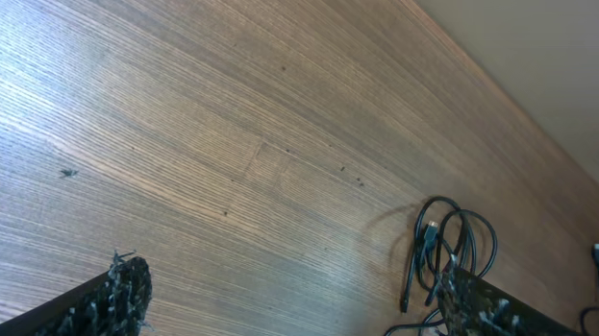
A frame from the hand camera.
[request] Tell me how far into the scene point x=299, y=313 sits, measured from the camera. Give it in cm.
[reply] about 35.5 cm
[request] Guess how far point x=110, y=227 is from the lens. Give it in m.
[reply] about 0.276 m
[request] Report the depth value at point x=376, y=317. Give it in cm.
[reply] about 40.2 cm
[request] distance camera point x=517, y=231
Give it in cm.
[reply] about 53.0 cm
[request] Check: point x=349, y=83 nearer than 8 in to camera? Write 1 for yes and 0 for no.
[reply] 0
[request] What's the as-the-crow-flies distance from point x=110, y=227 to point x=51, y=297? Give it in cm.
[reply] about 7.0 cm
